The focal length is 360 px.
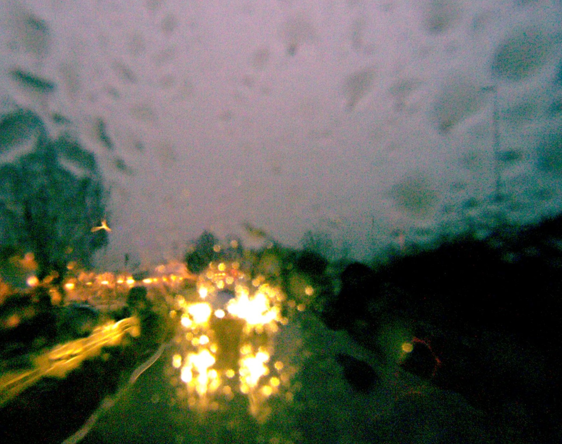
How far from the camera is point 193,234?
34.3 meters

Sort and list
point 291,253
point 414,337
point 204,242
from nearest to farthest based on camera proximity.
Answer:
point 414,337 → point 204,242 → point 291,253

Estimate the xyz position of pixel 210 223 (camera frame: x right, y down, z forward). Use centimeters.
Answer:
(-682, 12, 3475)

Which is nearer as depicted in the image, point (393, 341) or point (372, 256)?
point (393, 341)

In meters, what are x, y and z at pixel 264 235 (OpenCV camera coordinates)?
(-2.78, 2.14, 59.81)

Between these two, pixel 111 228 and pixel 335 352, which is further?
pixel 111 228

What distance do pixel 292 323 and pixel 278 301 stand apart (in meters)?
45.1

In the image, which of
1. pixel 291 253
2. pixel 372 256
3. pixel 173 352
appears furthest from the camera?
pixel 291 253

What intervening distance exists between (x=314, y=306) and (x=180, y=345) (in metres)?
9.43

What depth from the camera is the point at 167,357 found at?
7121 mm

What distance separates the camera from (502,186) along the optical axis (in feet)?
49.6

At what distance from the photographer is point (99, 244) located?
9.35 meters

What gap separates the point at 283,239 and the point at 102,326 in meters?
47.9

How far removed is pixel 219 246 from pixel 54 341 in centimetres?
1766

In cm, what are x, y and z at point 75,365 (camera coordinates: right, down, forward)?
(-274, 190, 420)

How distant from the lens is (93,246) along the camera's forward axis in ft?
34.9

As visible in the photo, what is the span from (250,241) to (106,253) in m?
37.0

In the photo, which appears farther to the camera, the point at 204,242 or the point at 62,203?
the point at 204,242

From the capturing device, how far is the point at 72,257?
8949 mm

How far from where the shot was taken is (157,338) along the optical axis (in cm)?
944

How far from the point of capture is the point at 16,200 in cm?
909

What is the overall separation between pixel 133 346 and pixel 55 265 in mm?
4219

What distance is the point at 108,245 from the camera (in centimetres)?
935
